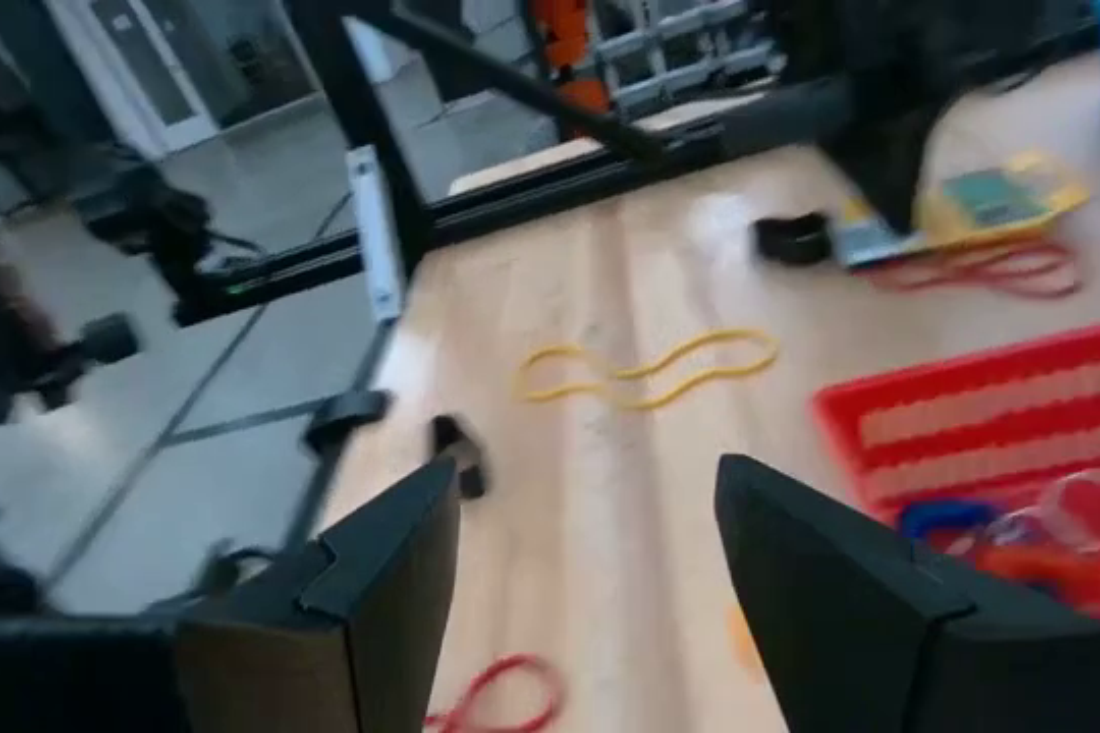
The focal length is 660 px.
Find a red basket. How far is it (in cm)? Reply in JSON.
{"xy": [974, 426], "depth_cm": 22.8}
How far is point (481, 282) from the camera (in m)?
0.53
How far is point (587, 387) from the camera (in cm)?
37.4
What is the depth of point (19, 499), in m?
2.33
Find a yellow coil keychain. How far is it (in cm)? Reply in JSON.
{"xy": [734, 334], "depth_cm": 36.6}
